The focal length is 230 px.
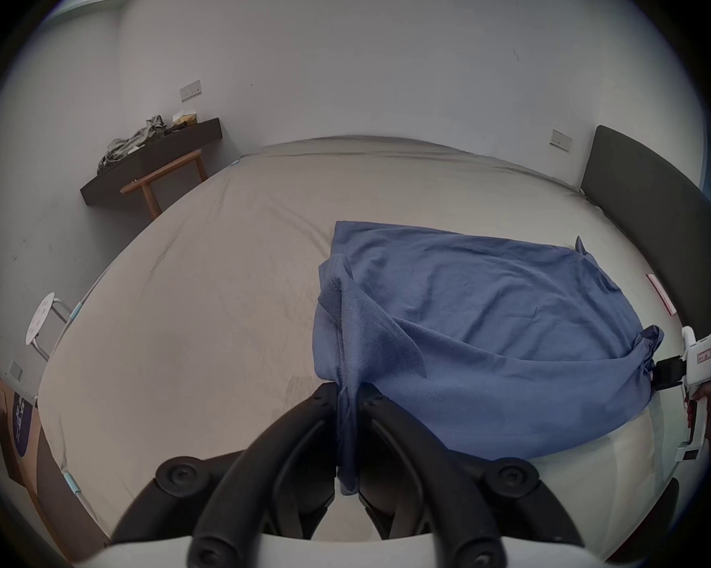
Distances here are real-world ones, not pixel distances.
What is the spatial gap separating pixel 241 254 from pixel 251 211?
0.537ft

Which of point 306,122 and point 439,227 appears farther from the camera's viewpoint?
point 306,122

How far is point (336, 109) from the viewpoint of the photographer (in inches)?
36.45

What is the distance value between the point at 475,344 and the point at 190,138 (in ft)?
4.570

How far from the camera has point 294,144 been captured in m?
0.992

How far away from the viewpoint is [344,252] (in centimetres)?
34.2

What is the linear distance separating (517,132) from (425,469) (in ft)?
4.778

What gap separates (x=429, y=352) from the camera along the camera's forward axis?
8.36 inches

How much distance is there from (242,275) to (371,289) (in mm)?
193

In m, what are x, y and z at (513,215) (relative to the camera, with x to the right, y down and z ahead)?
(0.402, -0.174, 0.469)

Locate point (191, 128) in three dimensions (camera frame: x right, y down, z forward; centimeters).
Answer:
(-83.4, -81.9, 77.1)

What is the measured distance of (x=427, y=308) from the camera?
0.267 metres

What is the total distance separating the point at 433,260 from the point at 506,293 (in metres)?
0.124

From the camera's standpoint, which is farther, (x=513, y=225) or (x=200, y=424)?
(x=513, y=225)

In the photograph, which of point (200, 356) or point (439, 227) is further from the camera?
point (439, 227)

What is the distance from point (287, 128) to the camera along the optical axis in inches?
39.70

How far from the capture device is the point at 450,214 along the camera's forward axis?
17.51 inches

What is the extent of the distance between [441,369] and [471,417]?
58 mm

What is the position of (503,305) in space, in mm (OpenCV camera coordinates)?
(205, 28, 269)

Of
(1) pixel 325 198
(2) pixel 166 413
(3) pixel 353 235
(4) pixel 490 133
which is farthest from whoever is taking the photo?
(4) pixel 490 133

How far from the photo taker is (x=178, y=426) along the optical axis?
0.156 meters

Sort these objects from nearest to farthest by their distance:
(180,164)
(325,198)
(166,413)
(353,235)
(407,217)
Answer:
(166,413) < (353,235) < (407,217) < (325,198) < (180,164)

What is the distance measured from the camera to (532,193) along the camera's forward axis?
0.623 metres
